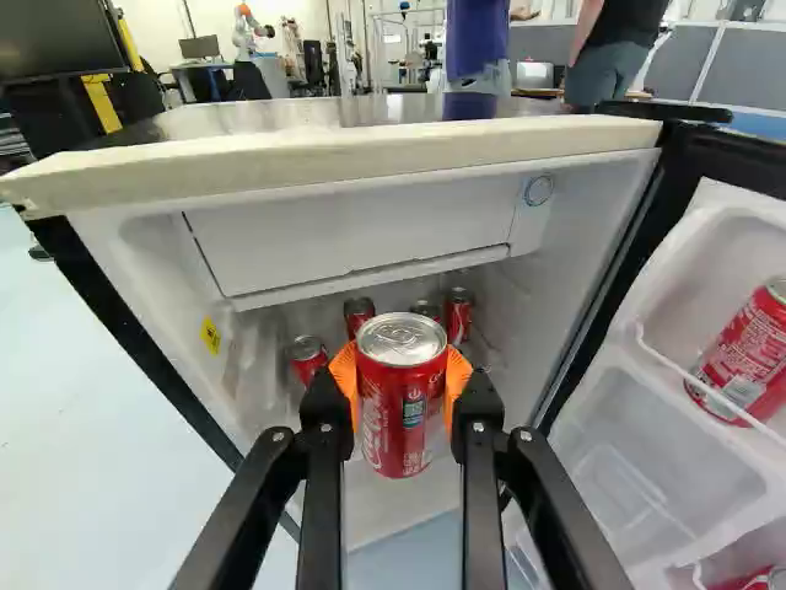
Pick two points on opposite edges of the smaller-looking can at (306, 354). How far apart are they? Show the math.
Actual size ≈ 5.9 cm
Edges: (294, 370), (320, 339)
Size in pixels = √((320 − 294)² + (370 − 339)²) = 40 px
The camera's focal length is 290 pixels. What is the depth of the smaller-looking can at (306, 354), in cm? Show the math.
Distance = focal length × actual size ÷ size in pixels = 290 × 5.9 ÷ 40 = 42.8 cm
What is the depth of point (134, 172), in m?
0.148
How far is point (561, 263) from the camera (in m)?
0.368
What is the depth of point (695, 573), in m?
0.250
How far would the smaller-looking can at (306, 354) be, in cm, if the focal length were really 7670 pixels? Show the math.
Distance = focal length × actual size ÷ size in pixels = 7670 × 5.9 ÷ 40 = 1131.3 cm
